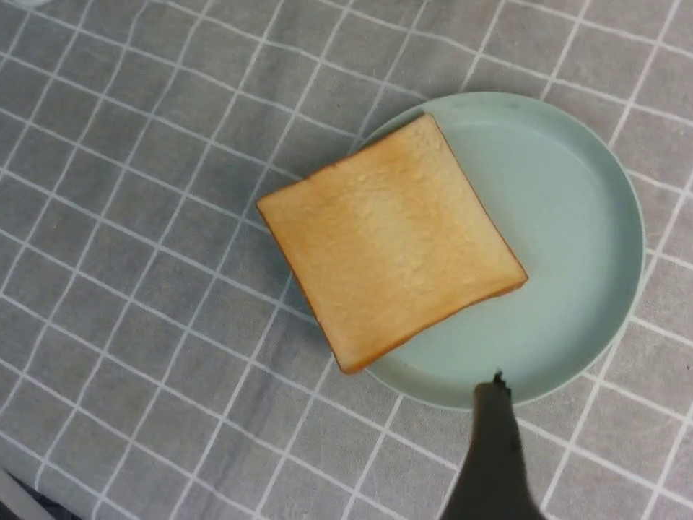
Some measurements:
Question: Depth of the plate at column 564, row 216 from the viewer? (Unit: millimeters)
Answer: 375 millimeters

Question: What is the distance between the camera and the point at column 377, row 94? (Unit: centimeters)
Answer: 43.0 centimeters

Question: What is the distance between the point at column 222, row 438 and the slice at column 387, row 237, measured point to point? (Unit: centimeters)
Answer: 16.4 centimeters

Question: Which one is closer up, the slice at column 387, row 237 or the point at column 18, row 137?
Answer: The slice at column 387, row 237

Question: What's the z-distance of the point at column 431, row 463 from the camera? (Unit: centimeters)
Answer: 37.2 centimeters

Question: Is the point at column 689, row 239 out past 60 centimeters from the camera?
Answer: No

